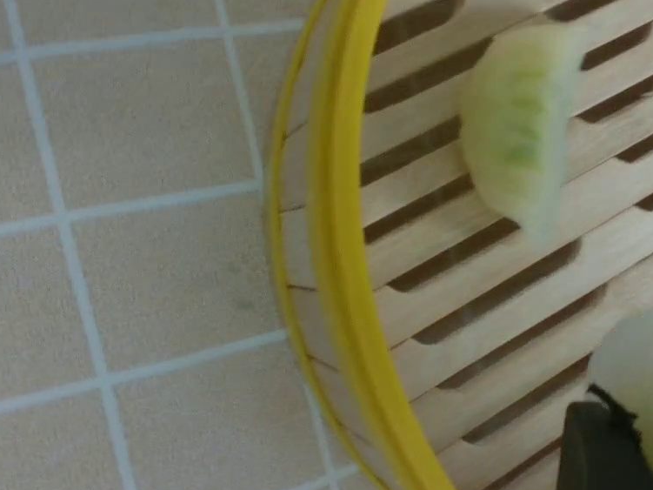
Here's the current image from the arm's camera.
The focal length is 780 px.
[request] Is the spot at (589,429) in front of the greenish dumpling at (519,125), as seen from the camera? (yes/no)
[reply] Yes
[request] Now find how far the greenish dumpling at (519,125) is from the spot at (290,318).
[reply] About 0.082 m, straight-line.
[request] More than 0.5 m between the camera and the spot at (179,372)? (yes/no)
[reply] No
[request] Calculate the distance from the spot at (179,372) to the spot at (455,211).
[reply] Somewhere around 0.087 m.
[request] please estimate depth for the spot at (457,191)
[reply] The depth is 0.221 m.
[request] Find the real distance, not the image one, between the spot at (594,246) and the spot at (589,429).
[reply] About 0.138 m apart.
